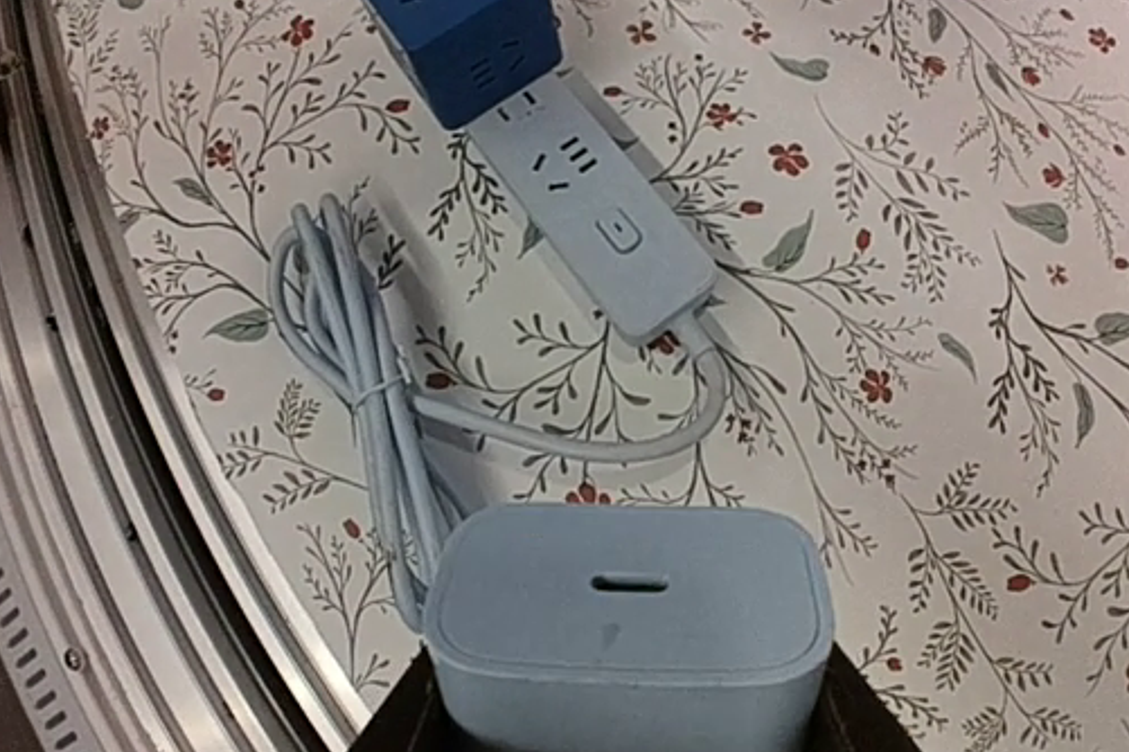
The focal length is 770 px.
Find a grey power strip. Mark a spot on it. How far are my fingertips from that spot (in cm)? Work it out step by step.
Where the fingertips would meet: at (627, 672), depth ≈ 9.3 cm
Grey power strip: at (611, 230), depth ≈ 28.7 cm
Forward = object depth − fingertip depth = 28.7 − 9.3 = 19.4 cm
Right of the fingertips ≈ -0.4 cm
Down from the fingertips ≈ -7.0 cm
Distance = √(forward² + right² + down²) = √(19.4² + (-0.4)² + (-7.0)²) = 20.6 cm
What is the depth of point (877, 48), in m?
0.344
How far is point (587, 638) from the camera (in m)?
0.068
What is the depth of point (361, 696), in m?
0.260
